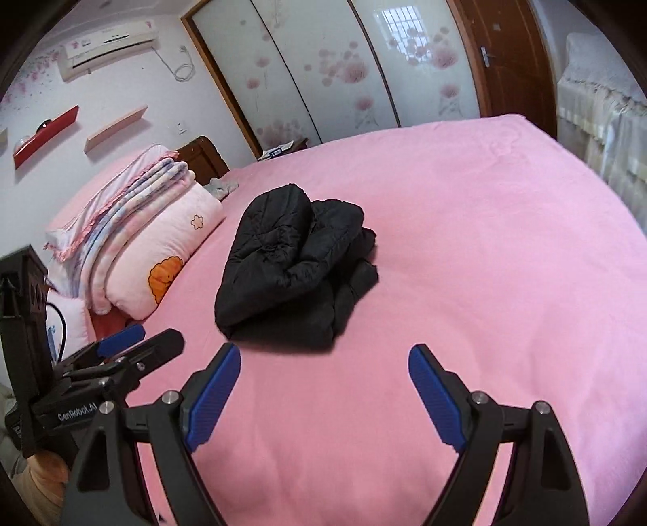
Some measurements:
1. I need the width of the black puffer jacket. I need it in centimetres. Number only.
25.4
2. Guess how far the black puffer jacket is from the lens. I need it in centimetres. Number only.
35.9
